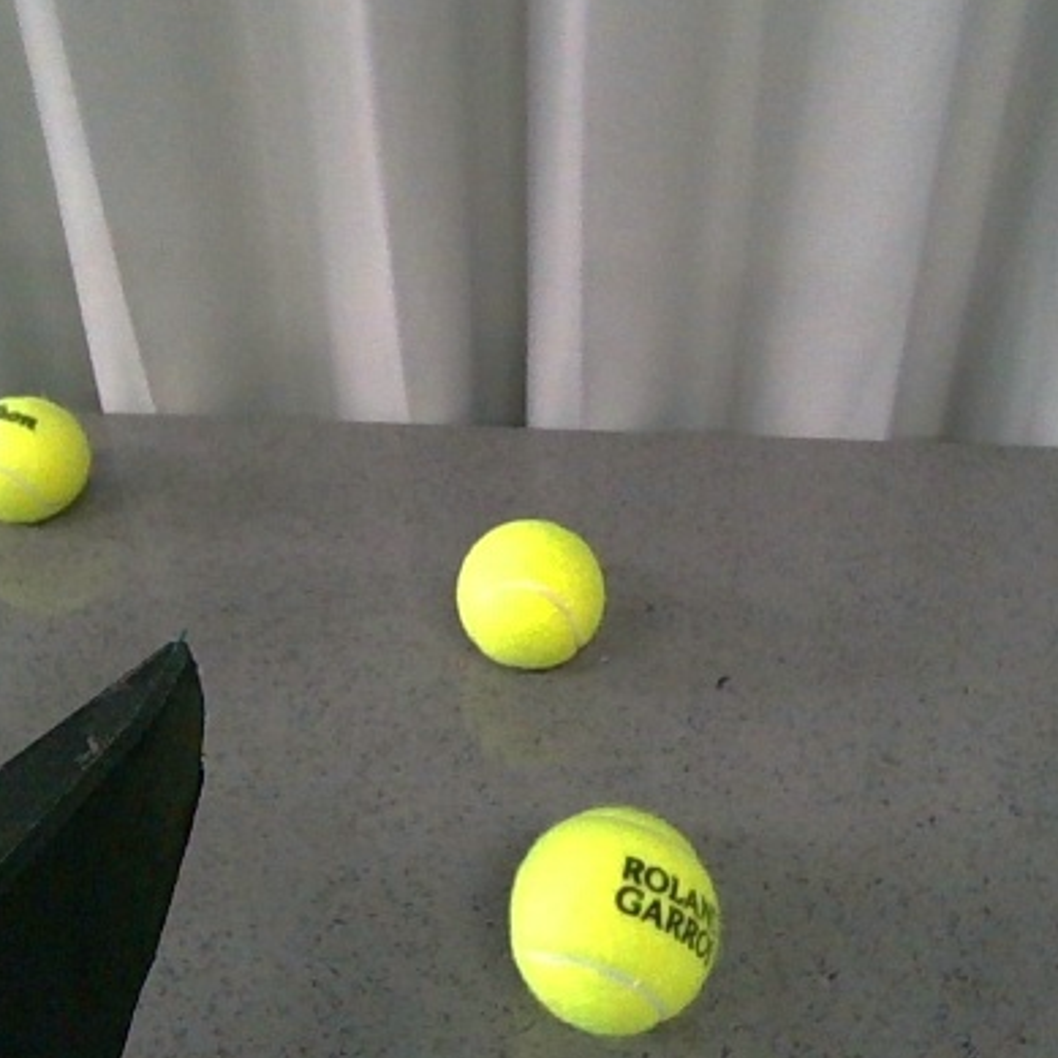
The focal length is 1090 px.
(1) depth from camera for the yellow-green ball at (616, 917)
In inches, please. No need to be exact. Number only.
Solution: 13
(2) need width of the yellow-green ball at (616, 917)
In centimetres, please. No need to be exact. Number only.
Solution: 7
